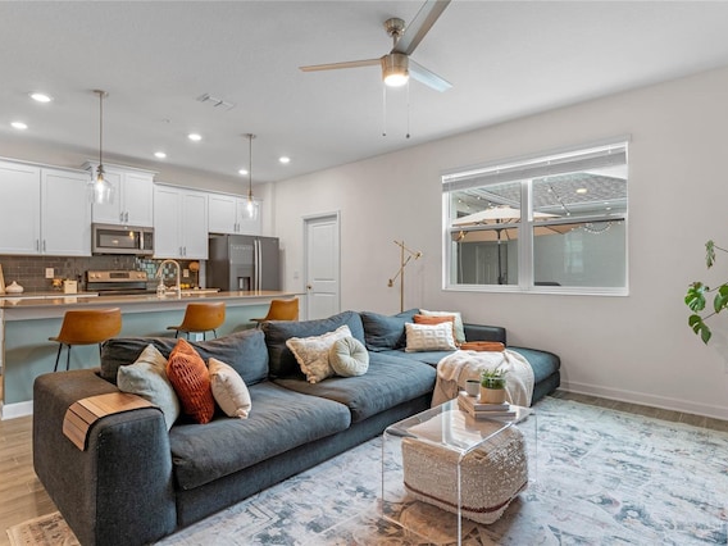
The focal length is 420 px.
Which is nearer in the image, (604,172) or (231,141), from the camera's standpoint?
(604,172)

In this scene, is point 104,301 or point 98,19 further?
point 104,301

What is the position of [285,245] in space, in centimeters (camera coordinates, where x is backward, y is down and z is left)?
(-720, -47, 134)

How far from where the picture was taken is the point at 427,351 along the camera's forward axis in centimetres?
395

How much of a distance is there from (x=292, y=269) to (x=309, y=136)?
267 cm

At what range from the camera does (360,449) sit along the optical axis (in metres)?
2.78

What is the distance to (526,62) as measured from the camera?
123 inches

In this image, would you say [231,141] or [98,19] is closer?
[98,19]

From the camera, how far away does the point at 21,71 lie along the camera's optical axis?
3.38 m

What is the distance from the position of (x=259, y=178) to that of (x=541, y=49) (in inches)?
205

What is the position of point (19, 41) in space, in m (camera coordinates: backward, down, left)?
(-2.95, -1.58, 2.35)

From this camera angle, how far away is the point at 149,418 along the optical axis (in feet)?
5.99

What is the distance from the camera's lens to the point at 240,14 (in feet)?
8.60

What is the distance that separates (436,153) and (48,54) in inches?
145

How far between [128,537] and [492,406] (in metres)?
1.73

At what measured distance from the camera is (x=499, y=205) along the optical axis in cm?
465

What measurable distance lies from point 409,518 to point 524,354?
7.10 feet

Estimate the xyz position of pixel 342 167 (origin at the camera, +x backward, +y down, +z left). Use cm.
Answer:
(-620, -156, 31)

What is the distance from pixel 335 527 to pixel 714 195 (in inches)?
143

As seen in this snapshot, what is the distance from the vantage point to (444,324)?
13.6ft

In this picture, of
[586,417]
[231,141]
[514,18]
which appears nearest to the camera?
[514,18]

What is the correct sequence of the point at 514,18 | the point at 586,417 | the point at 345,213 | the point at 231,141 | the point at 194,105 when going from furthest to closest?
the point at 345,213 > the point at 231,141 > the point at 194,105 > the point at 586,417 > the point at 514,18

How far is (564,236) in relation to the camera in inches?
164
